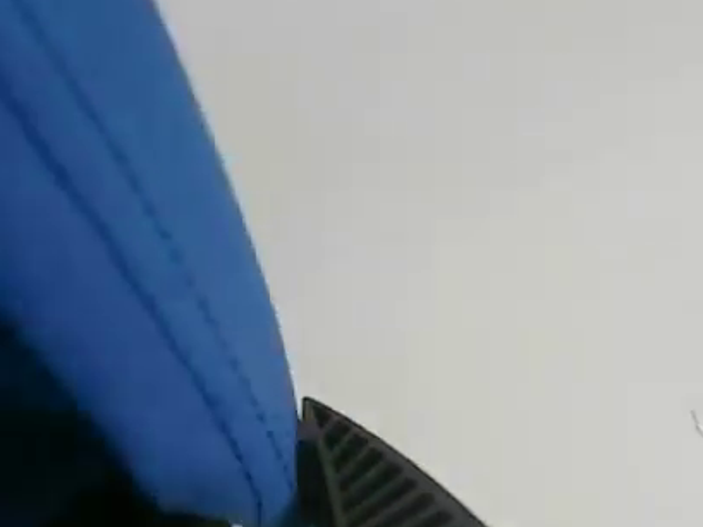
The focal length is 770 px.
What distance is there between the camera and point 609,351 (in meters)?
0.47

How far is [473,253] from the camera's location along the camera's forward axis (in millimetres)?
462

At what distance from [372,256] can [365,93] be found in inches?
3.78

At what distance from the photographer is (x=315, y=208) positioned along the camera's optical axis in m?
0.45

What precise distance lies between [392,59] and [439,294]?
0.14 metres

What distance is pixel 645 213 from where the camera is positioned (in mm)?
476

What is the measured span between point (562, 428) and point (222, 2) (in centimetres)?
32.0

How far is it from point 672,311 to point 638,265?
35 millimetres

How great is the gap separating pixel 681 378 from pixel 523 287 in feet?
0.37

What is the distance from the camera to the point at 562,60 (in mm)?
471

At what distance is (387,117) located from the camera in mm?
457

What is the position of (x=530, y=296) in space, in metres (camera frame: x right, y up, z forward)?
(0.107, -0.020, 0.466)

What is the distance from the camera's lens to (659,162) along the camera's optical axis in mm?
478

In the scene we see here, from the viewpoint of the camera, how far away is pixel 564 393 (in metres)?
0.47

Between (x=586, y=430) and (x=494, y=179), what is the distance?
0.527 feet

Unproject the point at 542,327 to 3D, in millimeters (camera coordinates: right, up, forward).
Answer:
(114, -38, 466)

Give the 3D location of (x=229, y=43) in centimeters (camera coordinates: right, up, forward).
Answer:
(-7.0, 12.7, 44.7)

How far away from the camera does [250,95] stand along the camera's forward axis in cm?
44.8
